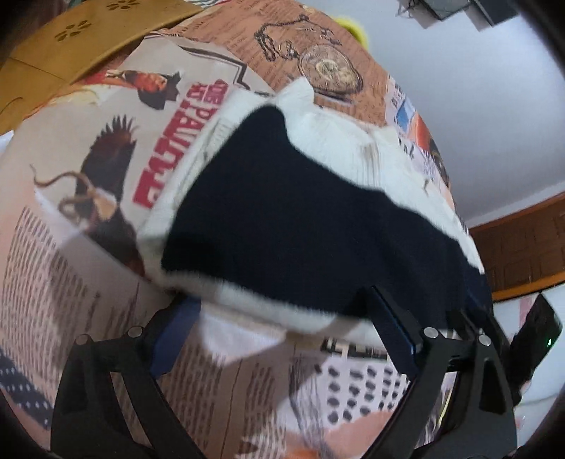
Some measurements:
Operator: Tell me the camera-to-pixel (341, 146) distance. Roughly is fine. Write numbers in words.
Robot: Seventeen centimetres.
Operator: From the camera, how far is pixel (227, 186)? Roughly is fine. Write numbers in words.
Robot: Eleven centimetres.
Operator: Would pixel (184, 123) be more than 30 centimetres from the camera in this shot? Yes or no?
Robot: No.
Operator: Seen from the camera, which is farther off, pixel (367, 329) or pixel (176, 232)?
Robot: Pixel (367, 329).
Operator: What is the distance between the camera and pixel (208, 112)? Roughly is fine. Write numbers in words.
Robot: Seventeen centimetres.
